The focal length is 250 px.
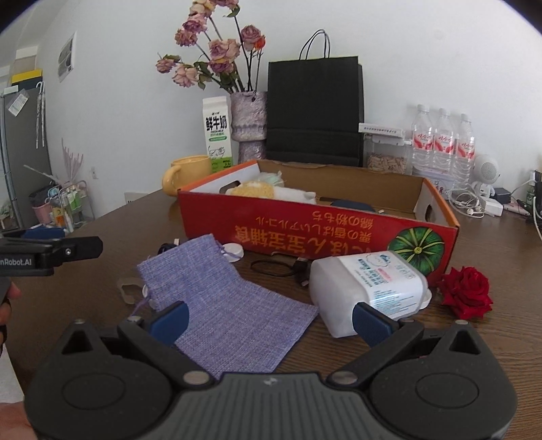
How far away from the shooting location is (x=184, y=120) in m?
0.871

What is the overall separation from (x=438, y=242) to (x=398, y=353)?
7.24 inches

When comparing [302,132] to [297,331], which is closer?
[297,331]

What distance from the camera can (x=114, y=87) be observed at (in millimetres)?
958

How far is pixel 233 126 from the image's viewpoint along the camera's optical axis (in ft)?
2.189

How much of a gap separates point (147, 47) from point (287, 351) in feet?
4.206

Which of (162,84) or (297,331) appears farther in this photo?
(162,84)

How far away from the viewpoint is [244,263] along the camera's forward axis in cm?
28.3

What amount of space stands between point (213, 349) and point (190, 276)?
0.235 feet

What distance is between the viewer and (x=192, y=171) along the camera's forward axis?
510mm

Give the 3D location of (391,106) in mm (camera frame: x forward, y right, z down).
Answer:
(558, 328, -380)

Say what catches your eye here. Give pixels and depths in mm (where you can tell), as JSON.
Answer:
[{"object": "purple woven pouch", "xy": [224, 298], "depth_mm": 221}, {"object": "red rose", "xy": [465, 293], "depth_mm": 173}, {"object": "thin black cable", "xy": [280, 268]}, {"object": "white plastic container", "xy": [367, 293], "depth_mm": 165}, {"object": "red cardboard box", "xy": [318, 233], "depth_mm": 253}]

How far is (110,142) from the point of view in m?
1.142

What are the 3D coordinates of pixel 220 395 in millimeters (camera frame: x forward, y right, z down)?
(48, -11, 33)

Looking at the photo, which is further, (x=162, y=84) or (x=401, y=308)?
(x=162, y=84)

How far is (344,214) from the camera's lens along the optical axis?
230mm

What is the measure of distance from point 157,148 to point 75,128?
1066 mm

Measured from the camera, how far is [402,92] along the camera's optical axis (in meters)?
0.525
